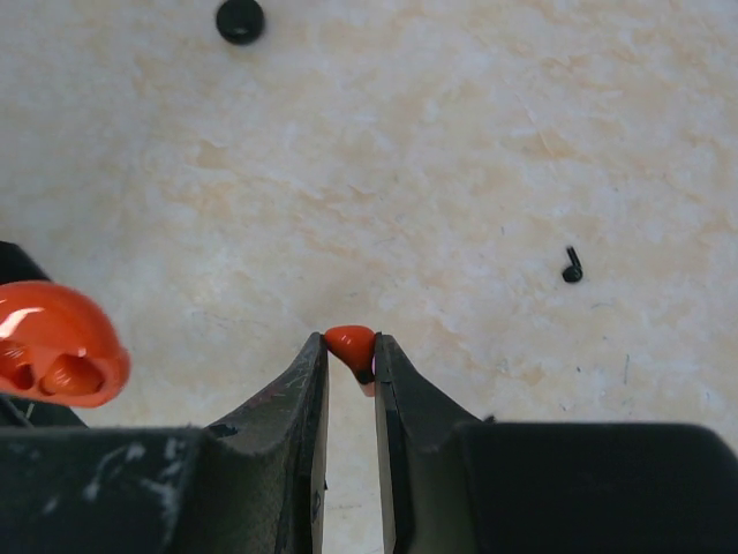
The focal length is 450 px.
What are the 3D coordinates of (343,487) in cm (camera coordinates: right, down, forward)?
(-2.0, 16.3, 35.6)

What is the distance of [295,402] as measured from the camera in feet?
0.290

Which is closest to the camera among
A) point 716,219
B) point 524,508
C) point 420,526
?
point 524,508

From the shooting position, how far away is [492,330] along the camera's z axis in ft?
1.243

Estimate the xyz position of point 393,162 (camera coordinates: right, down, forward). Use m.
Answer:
(0.023, -0.109, 0.417)

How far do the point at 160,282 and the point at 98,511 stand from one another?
407 mm

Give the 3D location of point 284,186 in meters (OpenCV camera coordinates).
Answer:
(-0.078, -0.087, 0.416)

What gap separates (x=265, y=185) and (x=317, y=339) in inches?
12.29

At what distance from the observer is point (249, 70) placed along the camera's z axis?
1.464 ft

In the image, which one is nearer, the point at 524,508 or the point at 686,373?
the point at 524,508

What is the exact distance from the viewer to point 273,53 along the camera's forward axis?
0.450m

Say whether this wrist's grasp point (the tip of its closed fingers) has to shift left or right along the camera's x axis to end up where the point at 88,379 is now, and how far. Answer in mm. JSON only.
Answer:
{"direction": "left", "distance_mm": 86}

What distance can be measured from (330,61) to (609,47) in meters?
0.273

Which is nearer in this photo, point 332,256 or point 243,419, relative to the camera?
point 243,419

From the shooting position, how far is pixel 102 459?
0.032 metres

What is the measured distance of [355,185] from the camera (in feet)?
1.357

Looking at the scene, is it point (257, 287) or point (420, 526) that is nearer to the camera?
point (420, 526)

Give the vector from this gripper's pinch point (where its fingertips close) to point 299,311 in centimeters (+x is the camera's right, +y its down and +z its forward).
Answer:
(-5.6, 0.6, 24.0)

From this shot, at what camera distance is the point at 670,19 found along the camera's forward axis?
44.1cm

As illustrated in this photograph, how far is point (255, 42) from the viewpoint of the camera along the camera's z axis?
1.488 ft

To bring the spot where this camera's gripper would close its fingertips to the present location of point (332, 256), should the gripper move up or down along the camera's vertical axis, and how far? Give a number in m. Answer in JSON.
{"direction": "up", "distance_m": 0.041}

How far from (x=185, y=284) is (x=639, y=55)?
0.480 meters

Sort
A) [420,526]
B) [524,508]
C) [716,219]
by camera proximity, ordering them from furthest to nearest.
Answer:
[716,219] → [420,526] → [524,508]

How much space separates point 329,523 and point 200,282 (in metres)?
0.227

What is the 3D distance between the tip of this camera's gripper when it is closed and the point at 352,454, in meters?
0.243

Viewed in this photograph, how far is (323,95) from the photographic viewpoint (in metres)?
0.436

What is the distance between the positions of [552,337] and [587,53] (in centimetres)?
28.1
